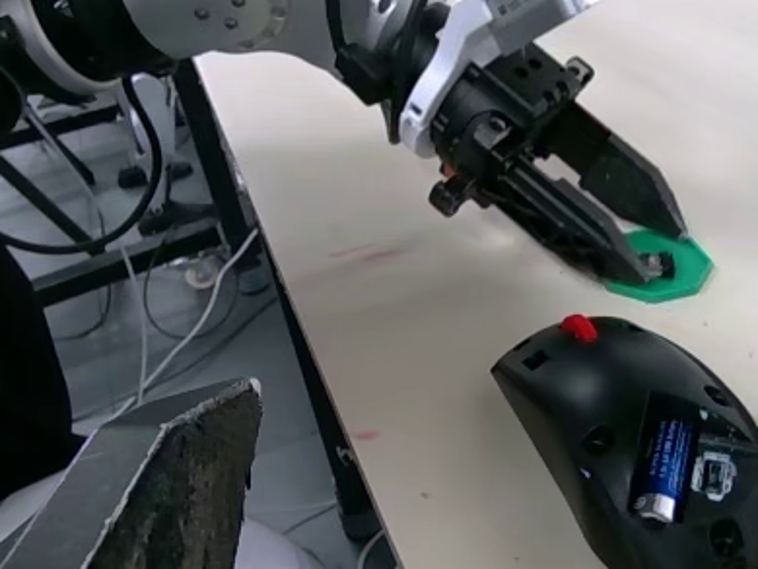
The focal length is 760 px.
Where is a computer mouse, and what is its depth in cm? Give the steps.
Position in the image: (655, 455)
Opposite edges: (567, 498), (740, 400)
Size in pixels = √((740 − 567)² + (498 − 400)²) = 199 px
Physical size ≈ 6.0 cm
Distance from the camera = focal length × physical size ÷ size in pixels = 760 × 6.0 ÷ 199 = 22.9 cm
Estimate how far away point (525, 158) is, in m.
0.298
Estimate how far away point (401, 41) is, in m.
0.294
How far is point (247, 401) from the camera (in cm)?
9.6
